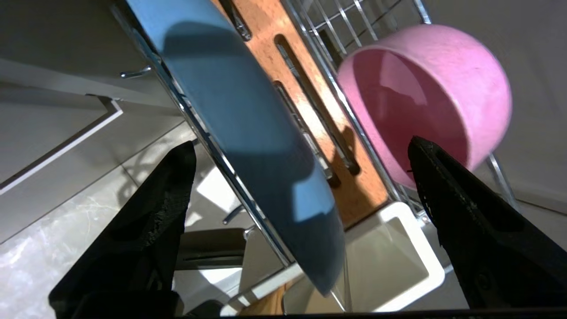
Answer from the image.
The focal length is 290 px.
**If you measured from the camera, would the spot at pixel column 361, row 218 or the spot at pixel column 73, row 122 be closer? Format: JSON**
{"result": "spot at pixel column 361, row 218"}

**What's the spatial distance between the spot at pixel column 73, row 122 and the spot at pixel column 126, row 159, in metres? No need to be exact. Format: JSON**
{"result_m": 0.44}

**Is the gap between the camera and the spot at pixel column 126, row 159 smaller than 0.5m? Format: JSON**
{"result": false}

